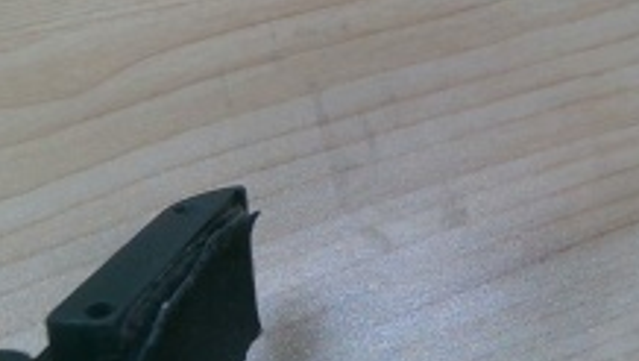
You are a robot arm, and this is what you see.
Q: depth from camera for the bare counter seen at x=394, y=22
[1] 1 inch [2] 6 inches [3] 2 inches [4] 3 inches
A: 2
Q: Find the distance between the spot at pixel x=423, y=57 and the camera.
[1] 11 inches [2] 6 inches
A: 2
Q: Between the spot at pixel x=373, y=356 and the bare counter seen at x=394, y=22, how far is it?
[1] 3 inches [2] 5 inches
A: 1
Q: Is the spot at pixel x=279, y=86 further back in the scene than the spot at pixel x=373, y=356?
[1] No [2] Yes
A: 2
Q: camera to the spot at pixel x=250, y=13 distance pls
[1] 6 inches [2] 12 inches
A: 1
Q: how far is the spot at pixel x=423, y=57 from the spot at pixel x=376, y=157 in real life
[1] 1 inch [2] 2 inches
A: 1
Q: Say the depth of the spot at pixel x=180, y=253.
[1] 3 inches [2] 2 inches [3] 1 inch [4] 5 inches
A: 1
